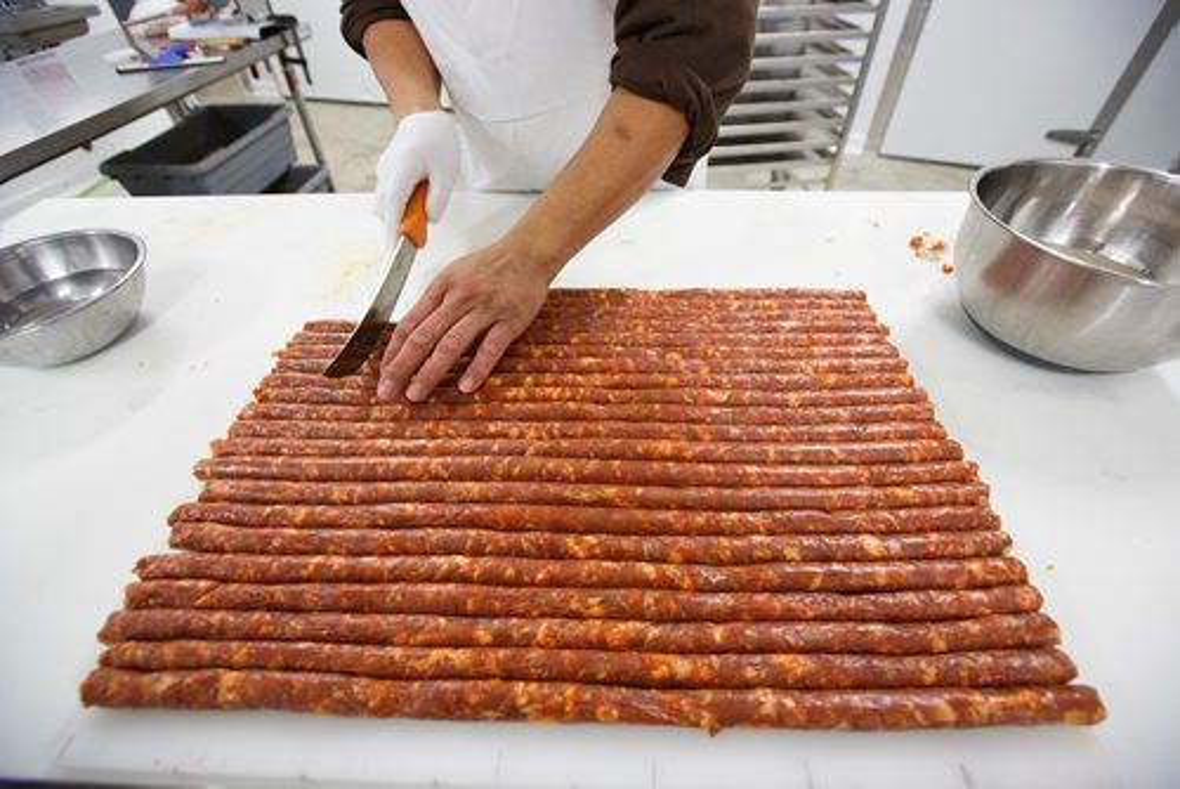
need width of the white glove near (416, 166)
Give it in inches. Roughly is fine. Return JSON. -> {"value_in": 4}
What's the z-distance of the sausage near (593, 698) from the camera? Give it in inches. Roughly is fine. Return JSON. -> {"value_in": 17}
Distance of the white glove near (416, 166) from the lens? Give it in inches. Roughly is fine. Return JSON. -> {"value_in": 28}
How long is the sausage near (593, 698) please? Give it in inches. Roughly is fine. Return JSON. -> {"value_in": 27}
